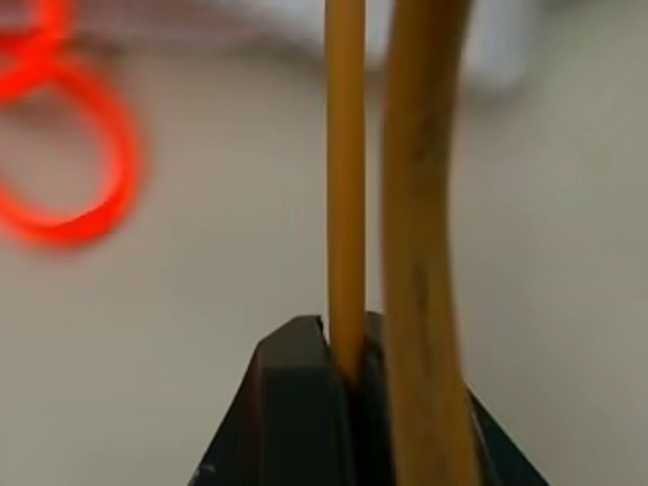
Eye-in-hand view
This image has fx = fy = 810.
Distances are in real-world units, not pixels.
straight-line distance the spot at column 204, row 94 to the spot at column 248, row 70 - 0.4 in
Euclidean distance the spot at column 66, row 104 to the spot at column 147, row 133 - 0.7 in
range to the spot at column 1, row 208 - 5.9 in
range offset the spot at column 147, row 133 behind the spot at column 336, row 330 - 3.0 in
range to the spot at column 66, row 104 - 6.2 in
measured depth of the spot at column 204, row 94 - 6.2 in
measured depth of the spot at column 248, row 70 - 6.3 in
